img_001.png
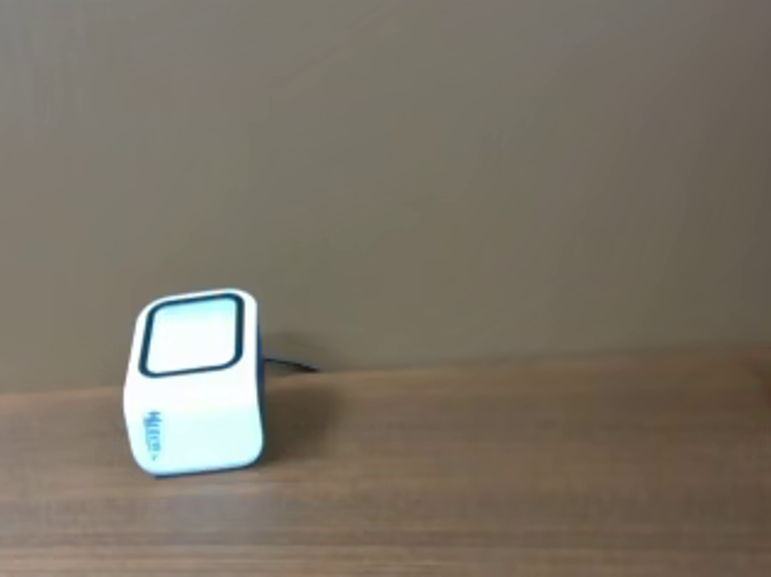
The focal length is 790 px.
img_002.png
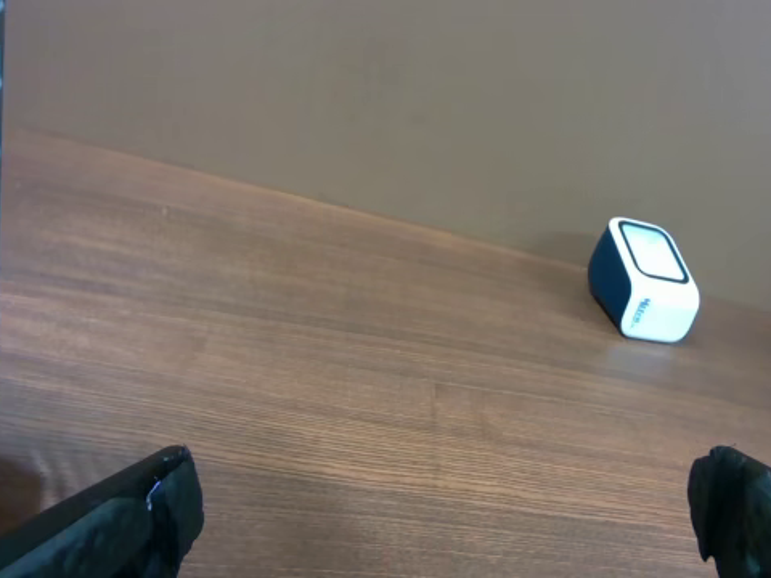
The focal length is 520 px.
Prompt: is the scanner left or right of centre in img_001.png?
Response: left

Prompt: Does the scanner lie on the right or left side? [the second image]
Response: right

